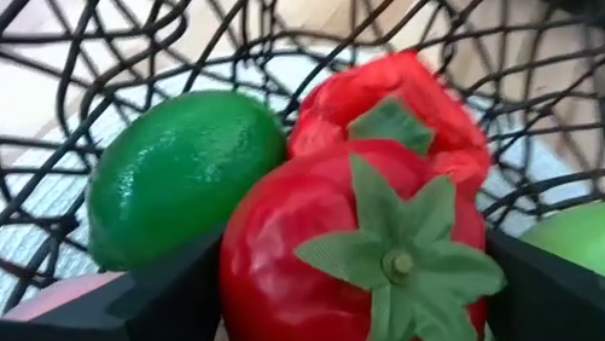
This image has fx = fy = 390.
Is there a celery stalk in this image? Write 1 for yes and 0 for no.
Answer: 0
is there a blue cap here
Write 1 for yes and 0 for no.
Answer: 0
Find a green leafy cap and give the pixel.
Answer: (336, 265)
